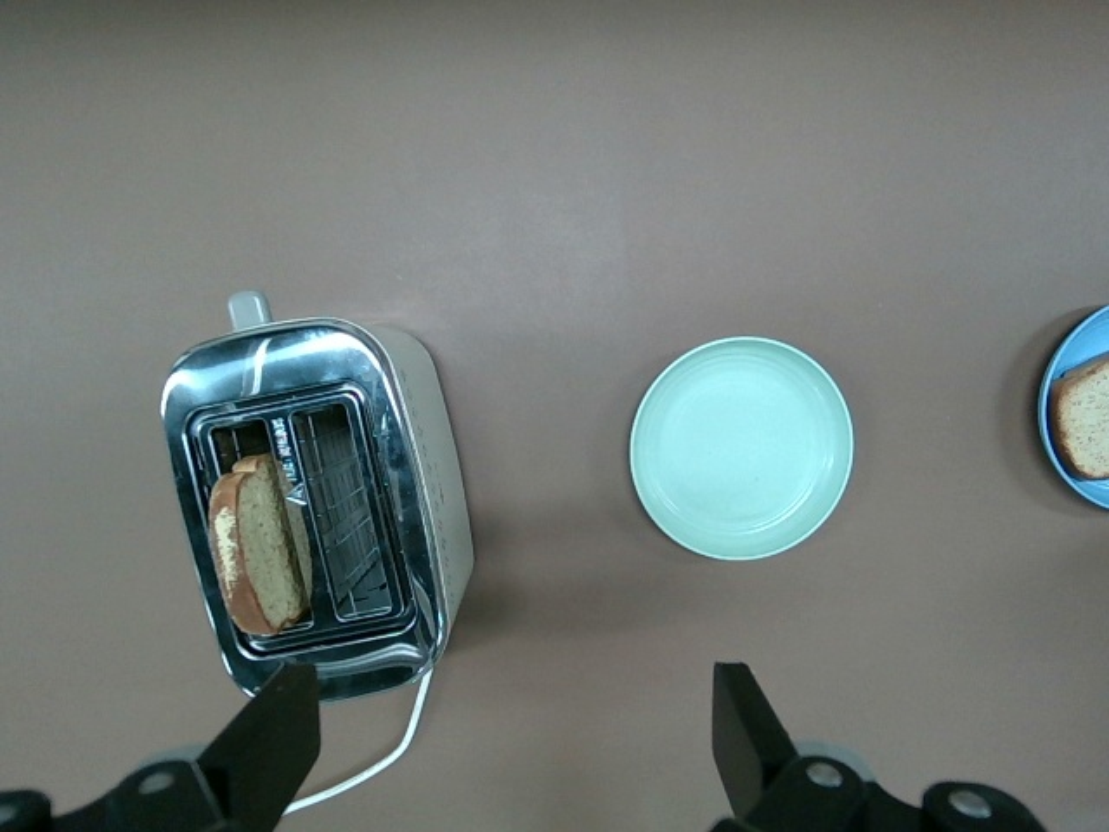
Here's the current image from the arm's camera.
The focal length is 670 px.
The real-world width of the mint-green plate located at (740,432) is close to 197 millimetres.
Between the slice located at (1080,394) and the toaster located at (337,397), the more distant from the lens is the slice.
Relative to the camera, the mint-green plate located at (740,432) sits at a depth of 606 millimetres.
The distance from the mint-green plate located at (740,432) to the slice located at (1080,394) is 301 millimetres.
